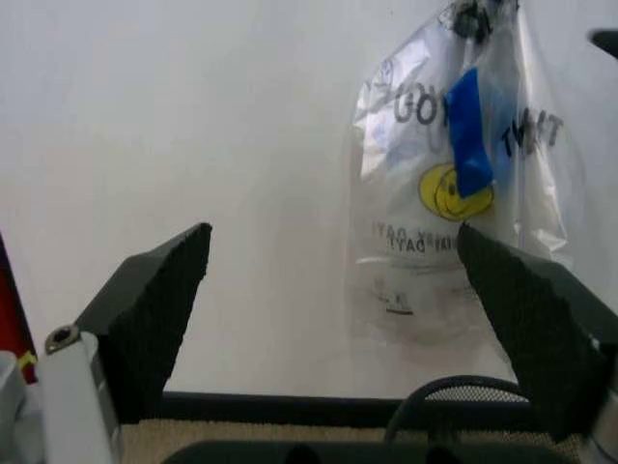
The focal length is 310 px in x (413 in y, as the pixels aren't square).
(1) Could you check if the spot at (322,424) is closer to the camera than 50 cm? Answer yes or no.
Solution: no
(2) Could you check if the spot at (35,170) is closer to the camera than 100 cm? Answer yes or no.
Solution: yes
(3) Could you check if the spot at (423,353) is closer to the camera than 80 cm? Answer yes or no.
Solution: yes
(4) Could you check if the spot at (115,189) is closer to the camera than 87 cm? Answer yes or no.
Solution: yes
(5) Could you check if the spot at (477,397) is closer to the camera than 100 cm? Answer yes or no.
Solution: yes
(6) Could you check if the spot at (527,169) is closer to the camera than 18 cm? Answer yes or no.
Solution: no
